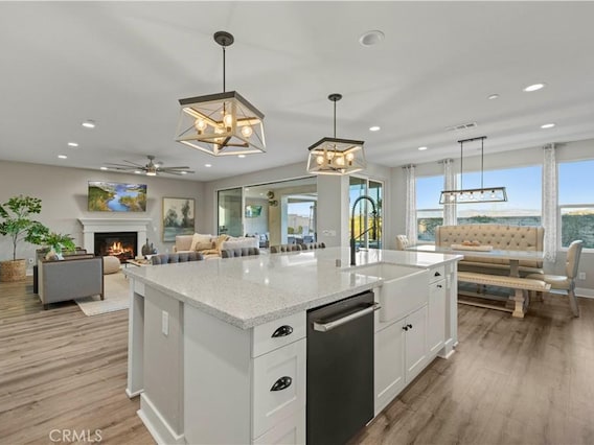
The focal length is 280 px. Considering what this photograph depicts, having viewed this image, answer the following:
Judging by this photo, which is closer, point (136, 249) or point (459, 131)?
point (459, 131)

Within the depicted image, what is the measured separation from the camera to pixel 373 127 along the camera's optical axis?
13.4 feet

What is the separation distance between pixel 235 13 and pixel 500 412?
10.4 ft

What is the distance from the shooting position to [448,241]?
19.7 feet

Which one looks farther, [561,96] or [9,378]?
[561,96]

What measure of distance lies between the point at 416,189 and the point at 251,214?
4.54 m

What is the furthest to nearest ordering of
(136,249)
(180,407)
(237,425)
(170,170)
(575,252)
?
(136,249) > (170,170) > (575,252) > (180,407) > (237,425)

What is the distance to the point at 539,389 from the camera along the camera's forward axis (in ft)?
7.16

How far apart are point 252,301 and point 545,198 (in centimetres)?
614

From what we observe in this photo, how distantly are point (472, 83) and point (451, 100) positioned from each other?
0.42 meters

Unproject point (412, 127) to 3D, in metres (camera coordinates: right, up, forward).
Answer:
(1.68, 1.38, 4.12)

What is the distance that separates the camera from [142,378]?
2052mm

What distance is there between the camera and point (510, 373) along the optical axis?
2.41 meters

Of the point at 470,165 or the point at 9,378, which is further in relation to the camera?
the point at 470,165

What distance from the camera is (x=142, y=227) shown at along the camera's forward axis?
805 cm

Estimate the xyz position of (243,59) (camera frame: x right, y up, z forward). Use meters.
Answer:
(-0.45, 1.35, 2.30)

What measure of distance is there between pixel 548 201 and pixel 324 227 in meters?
4.06

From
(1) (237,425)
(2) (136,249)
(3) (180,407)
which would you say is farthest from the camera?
(2) (136,249)

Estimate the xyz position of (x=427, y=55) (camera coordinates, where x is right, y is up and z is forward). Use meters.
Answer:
(1.05, 1.35, 2.29)

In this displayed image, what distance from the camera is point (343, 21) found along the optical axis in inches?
74.1

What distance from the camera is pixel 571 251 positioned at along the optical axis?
3896mm

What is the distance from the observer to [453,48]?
2.20 meters

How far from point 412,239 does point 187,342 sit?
631 centimetres
